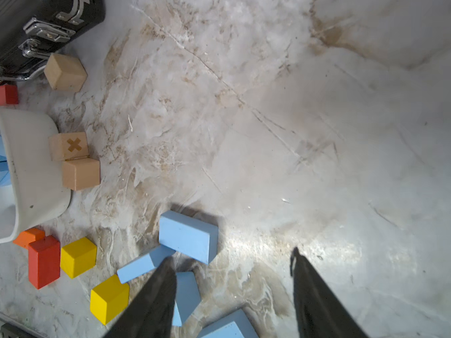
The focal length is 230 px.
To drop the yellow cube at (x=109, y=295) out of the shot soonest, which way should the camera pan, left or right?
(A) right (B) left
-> A
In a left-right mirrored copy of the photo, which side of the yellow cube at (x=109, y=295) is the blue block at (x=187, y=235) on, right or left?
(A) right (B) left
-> B
